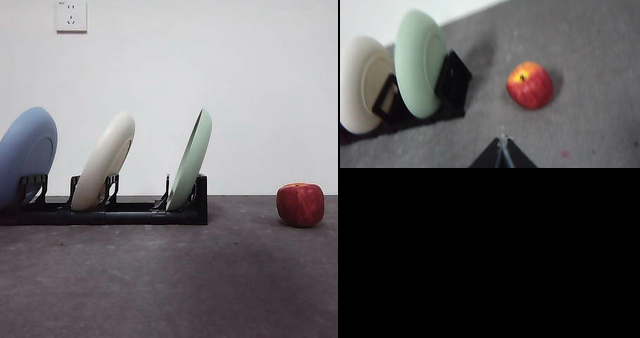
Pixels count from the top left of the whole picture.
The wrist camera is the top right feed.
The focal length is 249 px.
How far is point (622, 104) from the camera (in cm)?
35.8
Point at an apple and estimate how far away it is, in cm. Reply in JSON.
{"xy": [530, 85], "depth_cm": 37.5}
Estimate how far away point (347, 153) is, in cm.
56.4
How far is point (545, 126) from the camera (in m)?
0.390
